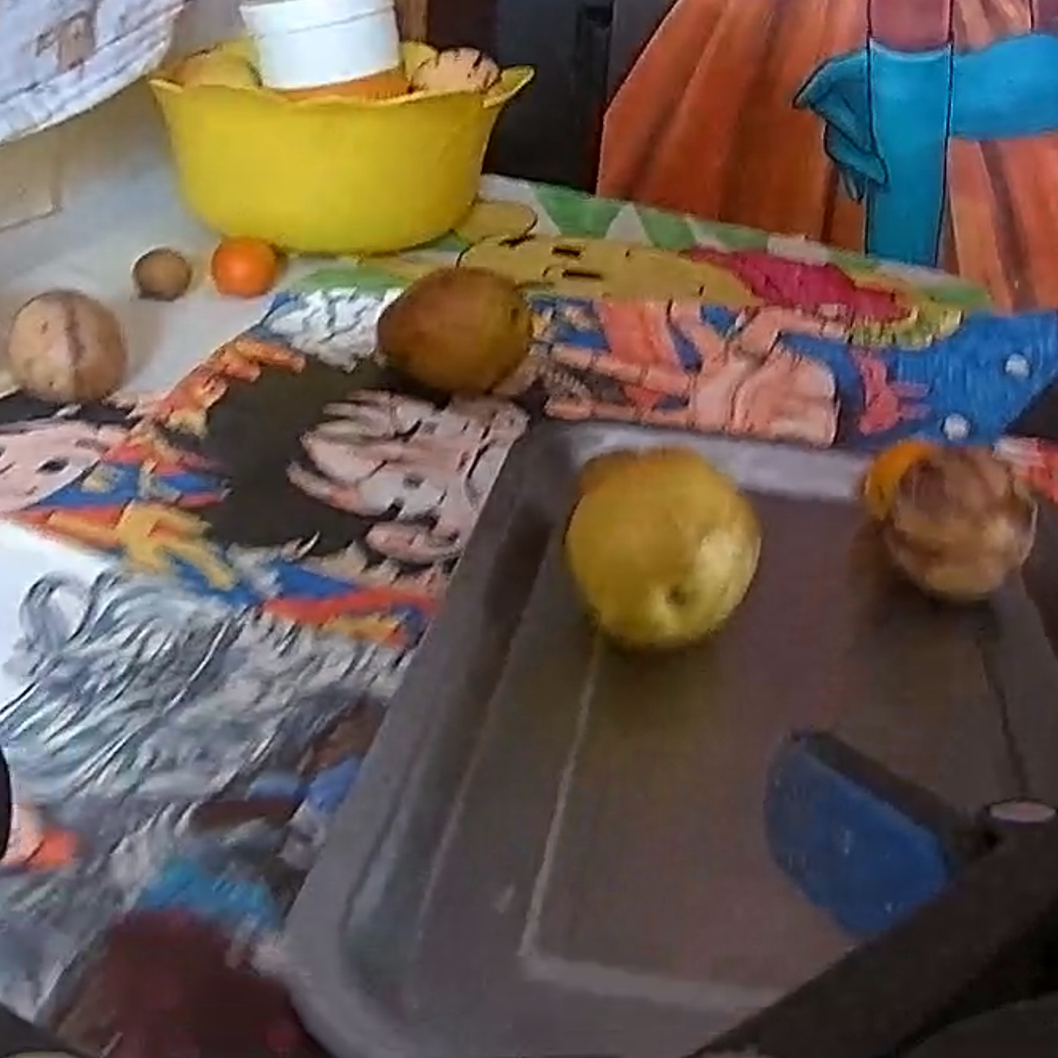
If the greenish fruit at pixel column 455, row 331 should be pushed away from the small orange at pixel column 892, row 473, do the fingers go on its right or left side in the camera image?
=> right
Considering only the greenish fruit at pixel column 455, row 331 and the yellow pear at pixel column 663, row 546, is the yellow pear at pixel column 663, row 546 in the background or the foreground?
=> the foreground
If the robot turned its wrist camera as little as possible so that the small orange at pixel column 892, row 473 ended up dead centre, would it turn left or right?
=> right
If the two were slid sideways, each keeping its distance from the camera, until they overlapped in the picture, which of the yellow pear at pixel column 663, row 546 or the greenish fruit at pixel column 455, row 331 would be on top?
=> the yellow pear
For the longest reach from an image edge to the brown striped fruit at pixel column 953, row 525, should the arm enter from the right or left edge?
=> left
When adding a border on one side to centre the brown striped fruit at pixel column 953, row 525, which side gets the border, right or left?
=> right
